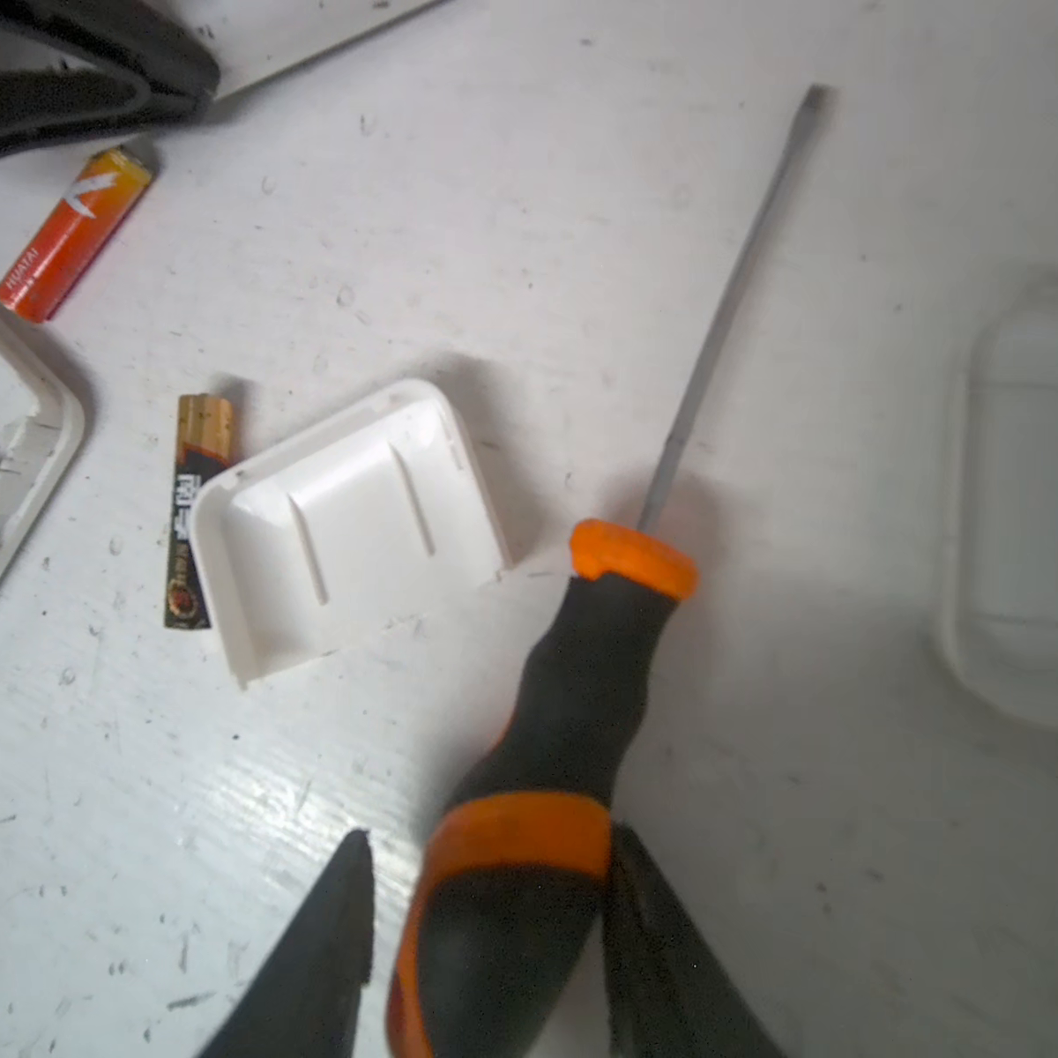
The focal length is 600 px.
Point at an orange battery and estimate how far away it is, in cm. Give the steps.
Position in the image: (94, 207)
Opposite edges: (16, 312), (134, 151)
Apparent size = √((134 − 16)² + (312 − 151)²) = 200 px
True size ≈ 4.4 cm
Distance from the camera = focal length × true size ÷ apparent size = 600 × 4.4 ÷ 200 = 13.2 cm
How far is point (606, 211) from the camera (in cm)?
10.6
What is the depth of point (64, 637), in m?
0.13
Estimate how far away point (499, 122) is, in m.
0.11
